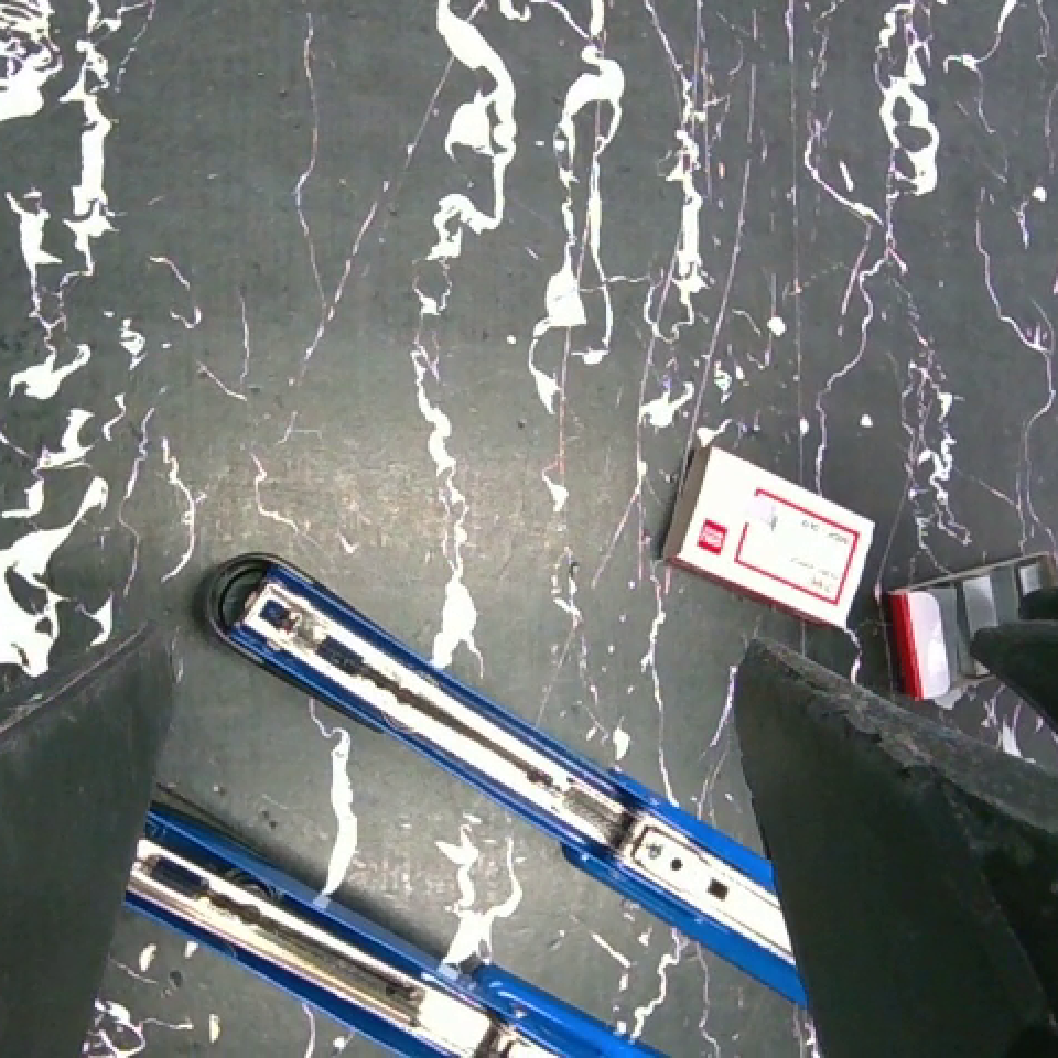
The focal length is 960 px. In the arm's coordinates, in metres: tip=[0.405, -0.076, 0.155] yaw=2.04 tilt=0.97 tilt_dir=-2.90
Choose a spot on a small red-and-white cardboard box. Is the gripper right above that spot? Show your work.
Small red-and-white cardboard box: pixel (761, 534)
Spot straight below the gripper: (323, 629)
Error right in the picture ~ 0.147 m
Error up in the picture ~ 0.029 m
Picture right, in the arm's axes = (cos(yaw), sin(yaw)) = (cos(2.04), sin(2.04)) = (-0.452, 0.892)
Picture up, in the arm's axes = (-sin(yaw), cos(yaw)) = (-0.892, -0.452)
Move = error right * picture right + error up * picture up = 0.147 * (-0.452, 0.892) + 0.029 * (-0.892, -0.452) = (-0.092, 0.118) m
Goal = tip + move = (0.405, -0.076) + (-0.092, 0.118) = (0.313, 0.042) m
Distance to move = sqrt((-0.092)**2 + 0.118**2) = 0.150 m
Lined up (within 0.02 m)? 0.150 >= 0.02, so no
